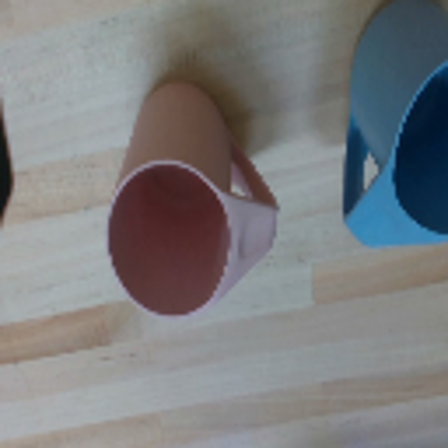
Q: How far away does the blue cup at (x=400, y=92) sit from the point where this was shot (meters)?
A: 0.228 meters
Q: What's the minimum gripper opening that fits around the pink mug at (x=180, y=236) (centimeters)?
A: 10.8 centimeters
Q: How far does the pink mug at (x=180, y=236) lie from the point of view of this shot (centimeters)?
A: 31.5 centimeters
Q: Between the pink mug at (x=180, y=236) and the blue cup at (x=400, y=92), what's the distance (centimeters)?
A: 16.3 centimeters
